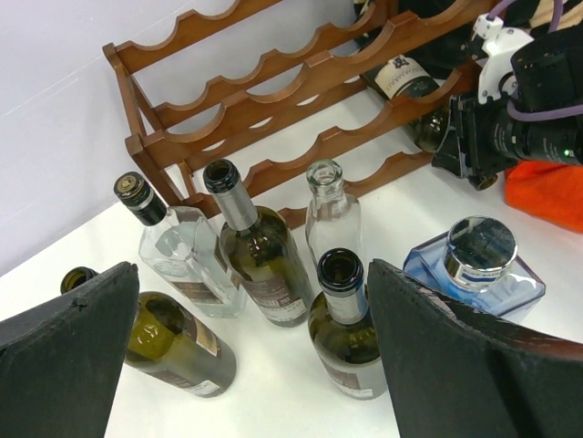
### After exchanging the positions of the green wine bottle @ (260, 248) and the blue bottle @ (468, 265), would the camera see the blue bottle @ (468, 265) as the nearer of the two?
no

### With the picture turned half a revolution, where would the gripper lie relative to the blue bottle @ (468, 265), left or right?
right

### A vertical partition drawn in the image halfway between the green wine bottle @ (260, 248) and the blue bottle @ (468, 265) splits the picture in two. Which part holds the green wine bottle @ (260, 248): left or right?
left

